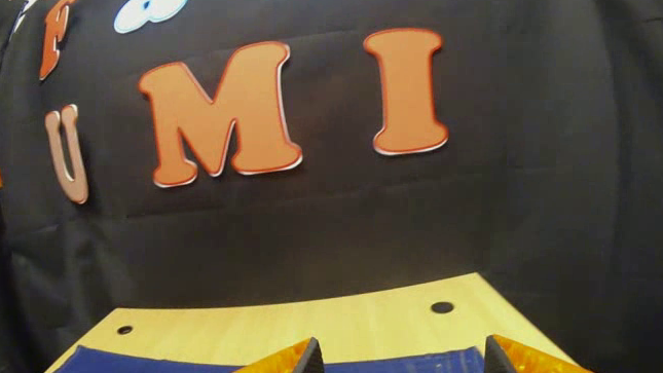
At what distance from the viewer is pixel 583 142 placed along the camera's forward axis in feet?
1.802

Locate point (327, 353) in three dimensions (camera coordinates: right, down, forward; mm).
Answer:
(-20, 331, 508)

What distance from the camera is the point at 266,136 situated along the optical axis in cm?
61.8

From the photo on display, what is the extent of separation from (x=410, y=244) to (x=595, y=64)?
0.626 meters

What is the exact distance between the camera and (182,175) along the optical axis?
624 mm

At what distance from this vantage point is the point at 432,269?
703 mm

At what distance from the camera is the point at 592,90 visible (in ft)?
1.668

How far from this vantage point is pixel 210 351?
54.1cm

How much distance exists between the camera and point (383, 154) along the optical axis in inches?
25.28

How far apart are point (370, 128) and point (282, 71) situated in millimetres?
219

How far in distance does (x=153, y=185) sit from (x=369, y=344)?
1.825ft

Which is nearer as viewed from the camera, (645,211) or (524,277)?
(645,211)

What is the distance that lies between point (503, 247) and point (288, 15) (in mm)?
801

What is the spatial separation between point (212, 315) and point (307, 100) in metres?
0.586

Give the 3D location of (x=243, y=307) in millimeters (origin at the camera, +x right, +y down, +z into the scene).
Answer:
(-221, 318, 712)

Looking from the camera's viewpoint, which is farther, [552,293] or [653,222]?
[552,293]

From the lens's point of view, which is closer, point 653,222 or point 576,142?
point 653,222

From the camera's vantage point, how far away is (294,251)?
67.1 cm

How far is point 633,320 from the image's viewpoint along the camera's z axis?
44.4cm

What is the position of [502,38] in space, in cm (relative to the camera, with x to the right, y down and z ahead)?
(38.3, -40.9, 62.6)

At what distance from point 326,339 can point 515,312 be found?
0.373m
